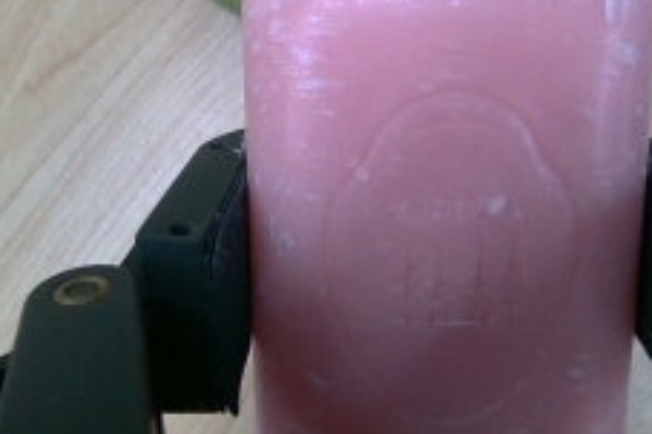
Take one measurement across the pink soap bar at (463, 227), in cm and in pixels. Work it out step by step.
Real span ≈ 5.2 cm
Edge pixels: (254, 227), (639, 227)
Apparent span = 639 - 254 = 385 px
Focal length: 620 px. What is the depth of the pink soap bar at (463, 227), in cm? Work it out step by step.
Depth = focal length × real span / apparent span = 620 × 5.2 / 385 = 8.4 cm
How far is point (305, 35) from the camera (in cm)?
7.7
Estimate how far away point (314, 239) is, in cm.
8.2
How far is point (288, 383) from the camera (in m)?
0.087
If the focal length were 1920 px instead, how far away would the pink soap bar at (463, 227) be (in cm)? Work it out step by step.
Depth = focal length × real span / apparent span = 1920 × 5.2 / 385 = 25.9 cm
